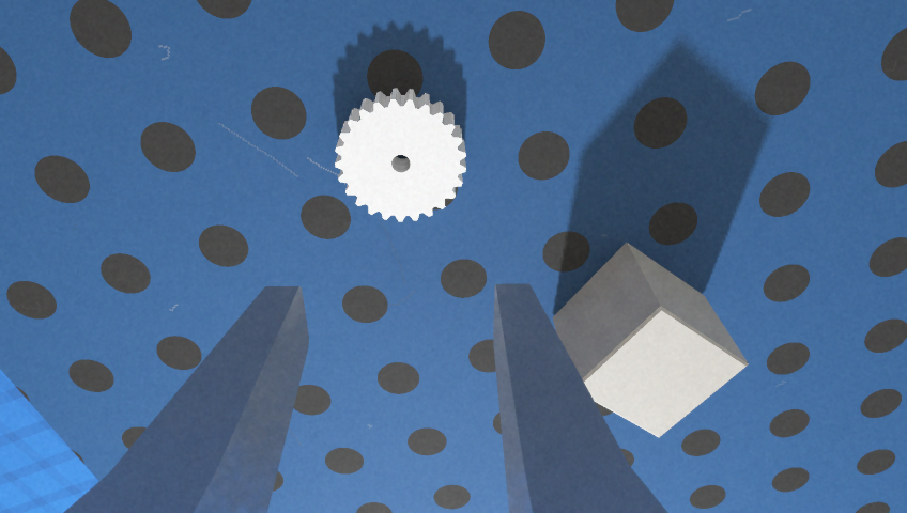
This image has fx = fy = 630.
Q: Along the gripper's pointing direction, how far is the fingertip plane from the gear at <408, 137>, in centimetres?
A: 8.3 cm.
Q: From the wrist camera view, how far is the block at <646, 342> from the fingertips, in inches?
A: 4.1 in.
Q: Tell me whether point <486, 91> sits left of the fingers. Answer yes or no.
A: No.
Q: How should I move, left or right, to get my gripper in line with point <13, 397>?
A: Left.
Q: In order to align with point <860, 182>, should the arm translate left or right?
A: Right.
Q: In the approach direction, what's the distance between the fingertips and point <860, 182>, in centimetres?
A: 9.8 cm.
